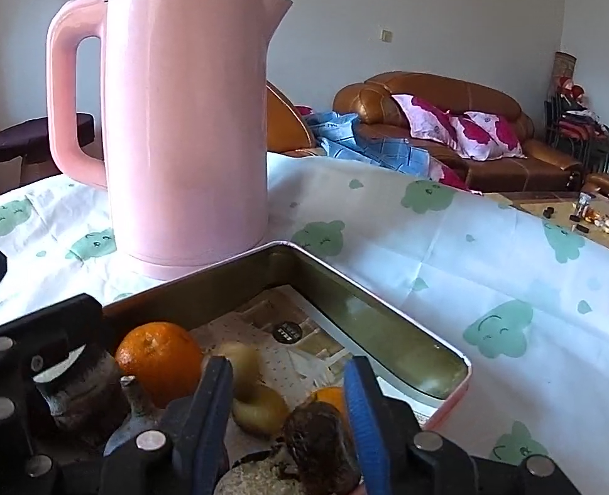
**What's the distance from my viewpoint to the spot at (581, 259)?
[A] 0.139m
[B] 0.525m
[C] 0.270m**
[C] 0.270m

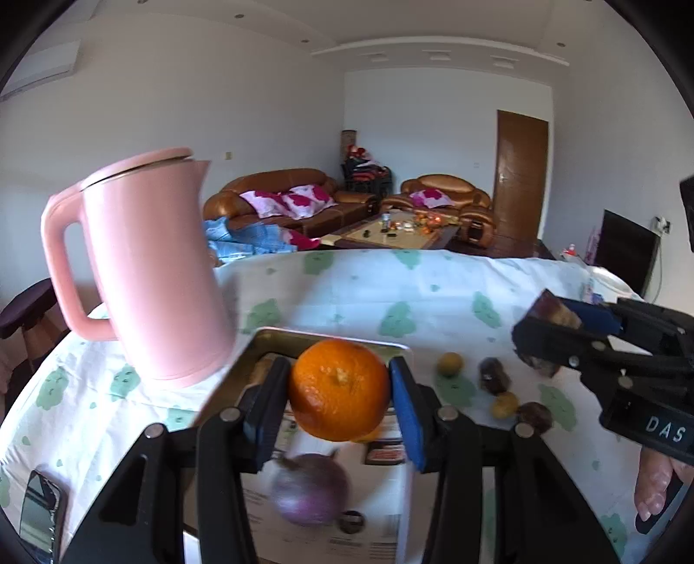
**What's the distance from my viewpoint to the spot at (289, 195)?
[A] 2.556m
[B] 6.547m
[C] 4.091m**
[A] 2.556m

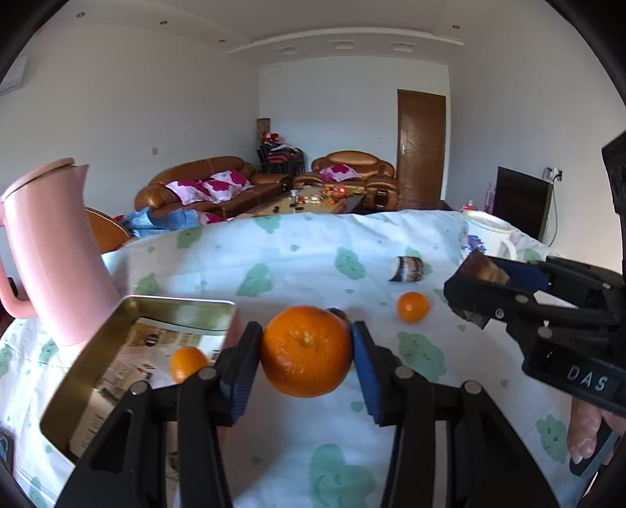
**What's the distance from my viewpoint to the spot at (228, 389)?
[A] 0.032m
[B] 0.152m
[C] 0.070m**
[C] 0.070m

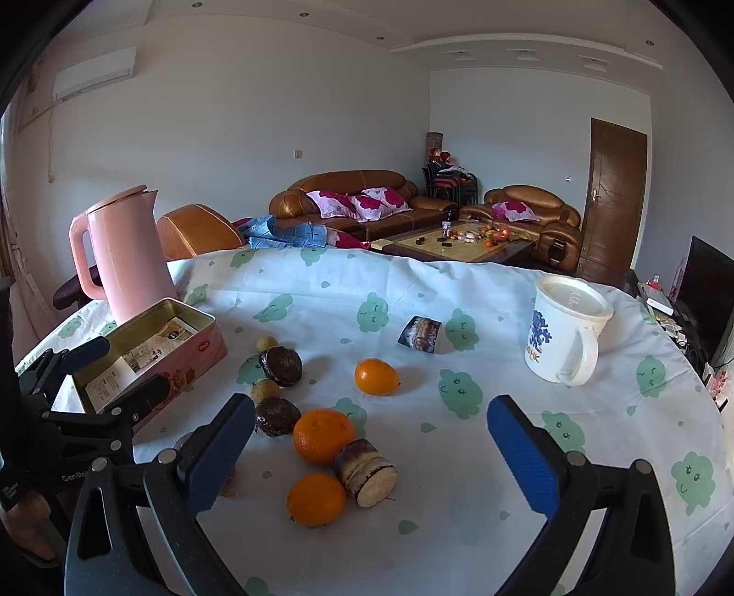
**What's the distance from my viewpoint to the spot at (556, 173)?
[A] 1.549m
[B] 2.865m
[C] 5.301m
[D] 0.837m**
[B] 2.865m

